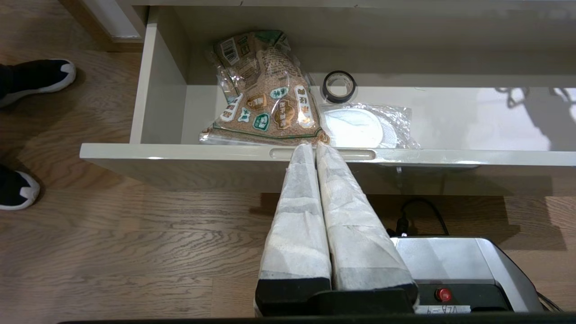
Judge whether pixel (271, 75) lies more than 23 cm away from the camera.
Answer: Yes
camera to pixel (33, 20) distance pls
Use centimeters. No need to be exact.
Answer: Looks like 111 cm.
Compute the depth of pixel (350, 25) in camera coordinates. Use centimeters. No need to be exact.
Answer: Approximately 54 cm.
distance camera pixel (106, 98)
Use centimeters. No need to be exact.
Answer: 102 cm from the camera.
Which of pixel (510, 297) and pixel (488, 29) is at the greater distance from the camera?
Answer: My answer is pixel (510, 297).
